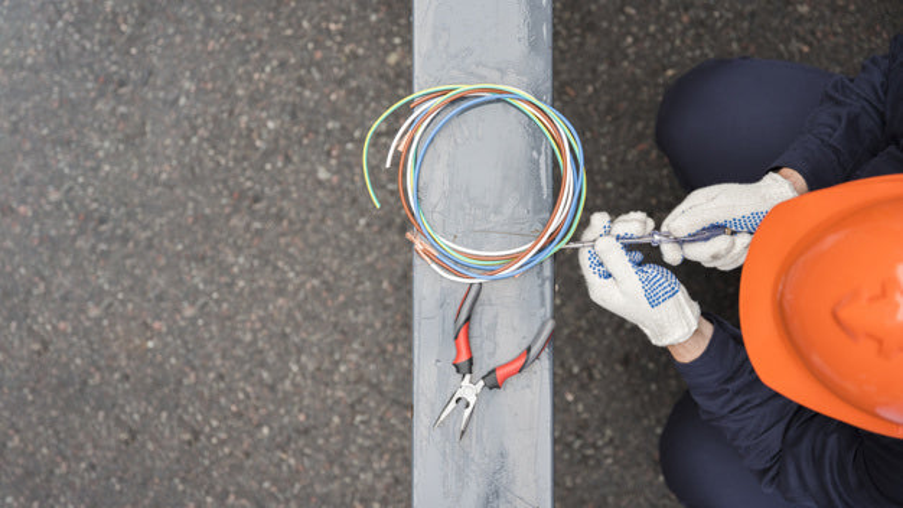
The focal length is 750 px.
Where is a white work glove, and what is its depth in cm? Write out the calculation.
Pixel: (723, 214)
Edge pixels: (662, 257), (788, 181)
Apparent size = √((788 - 662)² + (257 - 181)²) = 147 px
Real size ≈ 17.8 cm
Distance from the camera = focal length × real size / apparent size = 750 × 17.8 / 147 = 90.8 cm
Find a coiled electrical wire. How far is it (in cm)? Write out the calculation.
Pixel: (411, 168)
Edge pixels: (391, 107), (561, 246)
Apparent size = √((561 - 391)² + (246 - 107)²) = 220 px
Real size ≈ 26.1 cm
Distance from the camera = focal length × real size / apparent size = 750 × 26.1 / 220 = 89.0 cm
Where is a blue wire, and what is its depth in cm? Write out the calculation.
Pixel: (573, 172)
Edge pixels: (456, 269), (545, 104)
Apparent size = √((545 - 456)² + (269 - 104)²) = 187 px
Real size ≈ 23.7 cm
Distance from the camera = focal length × real size / apparent size = 750 × 23.7 / 187 = 95.1 cm
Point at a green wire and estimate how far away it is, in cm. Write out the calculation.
Pixel: (447, 101)
Edge pixels: (364, 145), (583, 168)
Apparent size = √((583 - 364)² + (168 - 145)²) = 220 px
Real size ≈ 26.0 cm
Distance from the camera = focal length × real size / apparent size = 750 × 26.0 / 220 = 88.6 cm
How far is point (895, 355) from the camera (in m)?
0.70
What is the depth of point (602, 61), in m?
1.23
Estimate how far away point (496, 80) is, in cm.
90.2
